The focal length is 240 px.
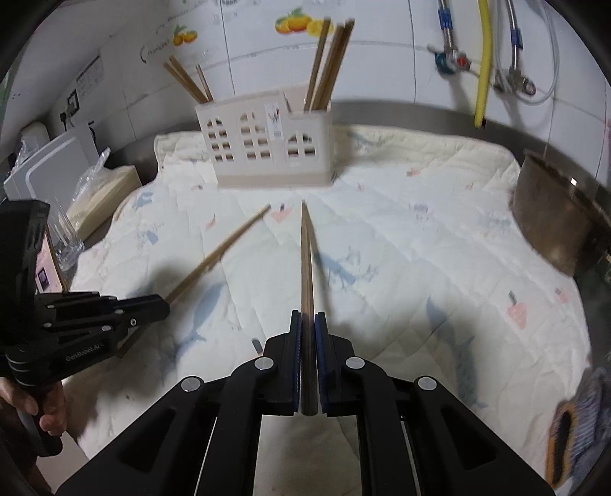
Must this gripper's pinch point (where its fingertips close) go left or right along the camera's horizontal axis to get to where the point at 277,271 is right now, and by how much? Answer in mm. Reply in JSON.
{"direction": "left", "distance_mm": 25}

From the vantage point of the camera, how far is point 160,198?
0.364 meters

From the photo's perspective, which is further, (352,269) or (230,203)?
(230,203)

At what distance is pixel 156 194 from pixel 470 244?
0.499 meters

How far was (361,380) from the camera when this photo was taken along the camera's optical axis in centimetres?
6.8

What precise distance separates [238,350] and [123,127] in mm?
679

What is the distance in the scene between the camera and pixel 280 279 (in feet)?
0.658

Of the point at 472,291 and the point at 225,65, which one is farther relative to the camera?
the point at 225,65

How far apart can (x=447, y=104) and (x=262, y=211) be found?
37.0cm

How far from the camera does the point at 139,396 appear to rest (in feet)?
0.406

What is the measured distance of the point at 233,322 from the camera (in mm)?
172

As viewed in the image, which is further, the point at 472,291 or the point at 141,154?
the point at 141,154

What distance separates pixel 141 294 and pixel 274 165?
9.32 inches

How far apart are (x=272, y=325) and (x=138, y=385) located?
124 millimetres

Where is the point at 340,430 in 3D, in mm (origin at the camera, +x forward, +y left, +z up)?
(108, -21, -98)

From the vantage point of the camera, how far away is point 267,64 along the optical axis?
12.15 inches

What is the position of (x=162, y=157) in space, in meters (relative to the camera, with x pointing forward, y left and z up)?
(0.428, 0.325, 0.234)

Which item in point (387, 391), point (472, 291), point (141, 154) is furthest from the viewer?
point (141, 154)

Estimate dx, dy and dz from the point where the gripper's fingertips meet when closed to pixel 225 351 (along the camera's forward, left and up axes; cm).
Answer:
(2.4, 5.8, -3.0)

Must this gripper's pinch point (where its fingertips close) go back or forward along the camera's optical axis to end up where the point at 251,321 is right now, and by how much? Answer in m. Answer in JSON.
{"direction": "forward", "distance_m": 0.043}

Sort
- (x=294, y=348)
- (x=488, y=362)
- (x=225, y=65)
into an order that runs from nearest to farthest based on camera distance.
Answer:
(x=294, y=348)
(x=488, y=362)
(x=225, y=65)

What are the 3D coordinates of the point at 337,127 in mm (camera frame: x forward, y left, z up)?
(346, -56, 222)

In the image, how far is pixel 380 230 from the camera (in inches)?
9.27

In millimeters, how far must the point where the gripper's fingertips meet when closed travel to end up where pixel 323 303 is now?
51

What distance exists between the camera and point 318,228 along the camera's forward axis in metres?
0.247

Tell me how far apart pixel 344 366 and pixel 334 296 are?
0.351 ft

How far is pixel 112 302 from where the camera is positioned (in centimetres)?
14.4
